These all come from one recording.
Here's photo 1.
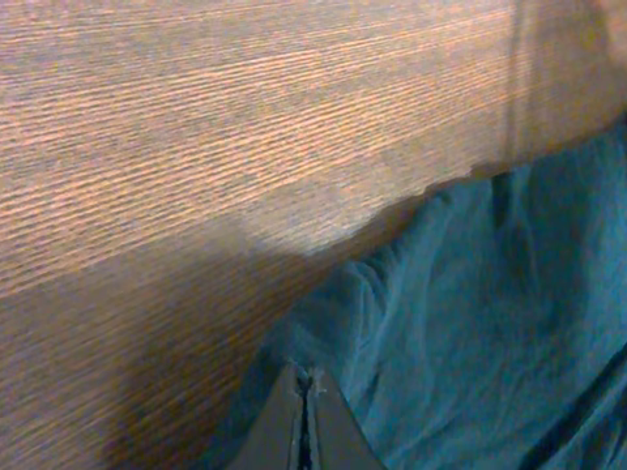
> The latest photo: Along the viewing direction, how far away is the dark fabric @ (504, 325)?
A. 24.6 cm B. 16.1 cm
A.
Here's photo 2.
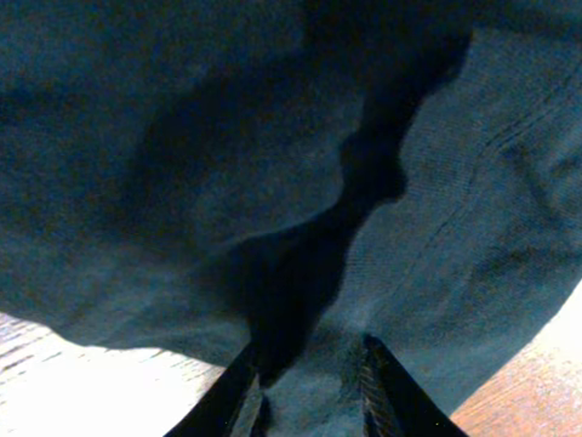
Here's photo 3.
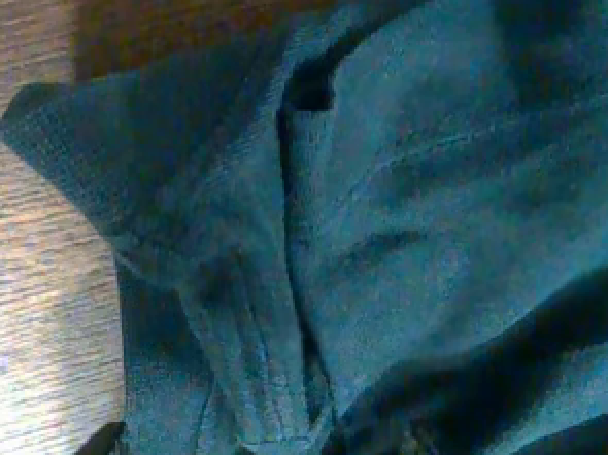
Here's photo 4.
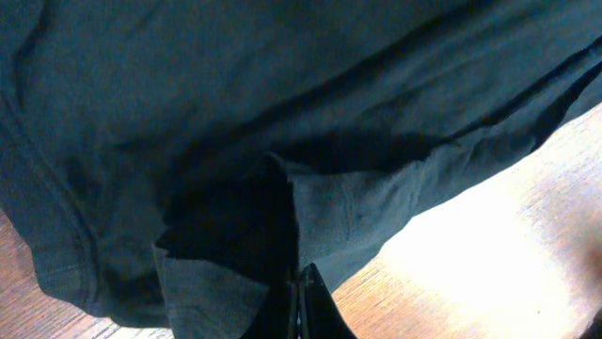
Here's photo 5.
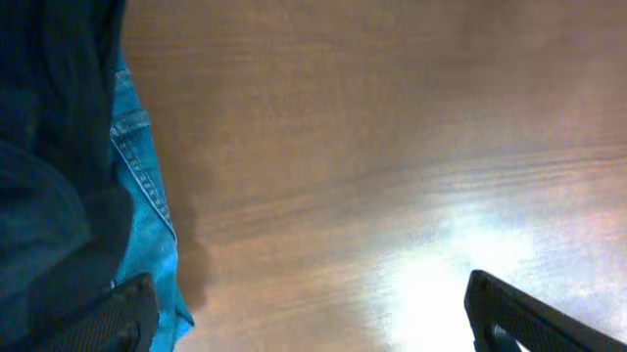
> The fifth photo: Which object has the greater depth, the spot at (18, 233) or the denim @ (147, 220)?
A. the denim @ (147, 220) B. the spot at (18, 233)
A.
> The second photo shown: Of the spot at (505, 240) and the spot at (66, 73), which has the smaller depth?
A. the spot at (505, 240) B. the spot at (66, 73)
B.
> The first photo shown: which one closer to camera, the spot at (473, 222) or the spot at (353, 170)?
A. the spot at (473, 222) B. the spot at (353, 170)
B.
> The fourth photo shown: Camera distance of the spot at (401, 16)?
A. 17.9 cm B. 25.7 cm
A.
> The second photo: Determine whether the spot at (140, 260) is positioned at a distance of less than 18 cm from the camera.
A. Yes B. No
A.
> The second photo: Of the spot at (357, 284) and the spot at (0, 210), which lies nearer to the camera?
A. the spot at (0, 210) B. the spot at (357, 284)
A.
